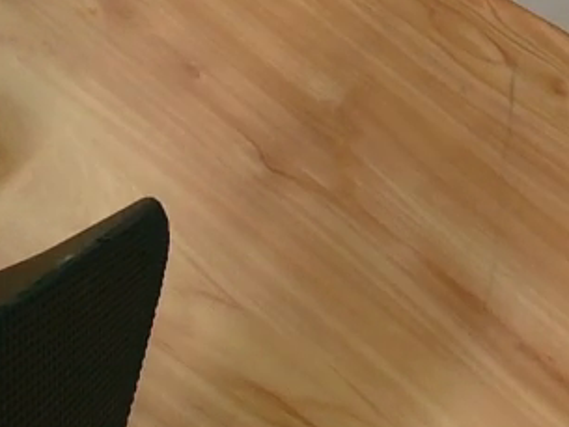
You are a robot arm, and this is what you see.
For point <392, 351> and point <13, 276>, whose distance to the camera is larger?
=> Point <392, 351>
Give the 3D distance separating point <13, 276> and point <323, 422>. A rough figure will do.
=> Around 26 cm
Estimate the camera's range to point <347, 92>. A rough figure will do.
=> Around 35 cm
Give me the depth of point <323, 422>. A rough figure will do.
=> Around 35 cm
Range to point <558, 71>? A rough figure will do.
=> Around 34 cm
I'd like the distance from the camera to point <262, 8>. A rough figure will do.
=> Around 36 cm
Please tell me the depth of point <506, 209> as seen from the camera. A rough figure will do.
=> Around 34 cm
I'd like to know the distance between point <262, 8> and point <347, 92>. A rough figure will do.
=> Around 6 cm
